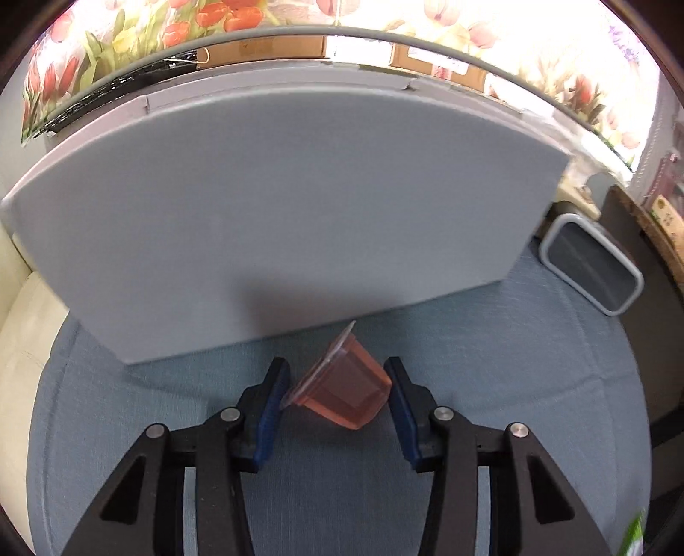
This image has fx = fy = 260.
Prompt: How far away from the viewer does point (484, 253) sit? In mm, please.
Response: About 144 mm from the camera.

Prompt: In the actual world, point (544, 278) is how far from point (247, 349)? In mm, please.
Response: Close to 264 mm.

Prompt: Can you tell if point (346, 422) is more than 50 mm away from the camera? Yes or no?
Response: yes

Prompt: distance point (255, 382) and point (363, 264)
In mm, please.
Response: They're about 79 mm apart.

